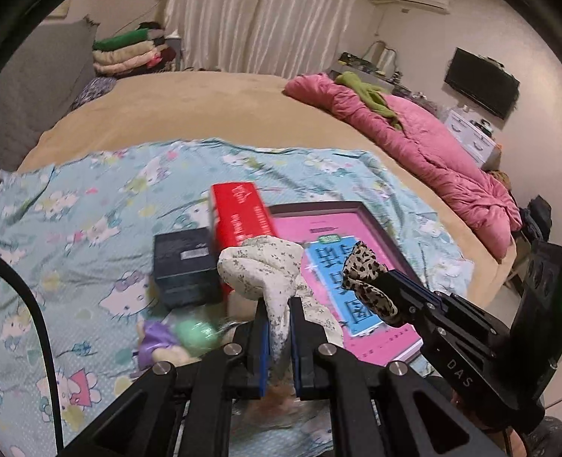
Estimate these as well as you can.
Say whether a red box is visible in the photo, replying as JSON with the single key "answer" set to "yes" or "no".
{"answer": "yes"}

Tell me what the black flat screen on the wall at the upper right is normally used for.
Watching shows or videos

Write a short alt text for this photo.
Black robot grippers handle patterned fabric items above a bed with a unicorn-print sheet.

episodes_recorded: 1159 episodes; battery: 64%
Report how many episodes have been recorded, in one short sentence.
1159 episodes have been recorded.

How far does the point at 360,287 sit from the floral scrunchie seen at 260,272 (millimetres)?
85 mm.

